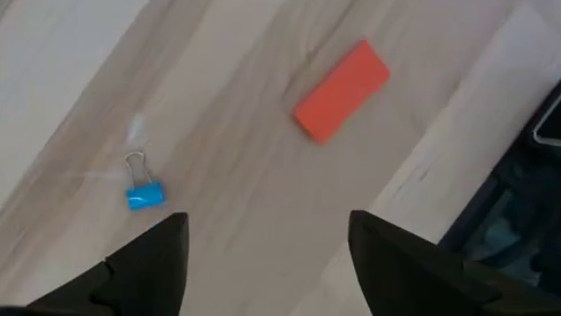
Tracing a straight line with your finger from the red eraser seen at (342, 89) toward the small blue binder clip seen at (143, 192), do you move right or left?
=> left
Would the small blue binder clip seen at (143, 192) sit on the right once the photo is rotated through 180 degrees?
=> yes
